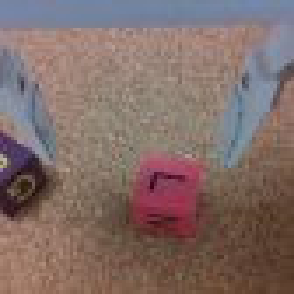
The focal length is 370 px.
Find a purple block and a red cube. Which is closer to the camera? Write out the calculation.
Purple block: at (22, 176), depth ≈ 22.7 cm
Red cube: at (166, 194), depth ≈ 20.5 cm
Comparison: 20.5 < 22.7
Closer: red cube
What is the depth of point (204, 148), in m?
0.263
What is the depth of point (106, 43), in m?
0.334
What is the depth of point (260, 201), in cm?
23.7
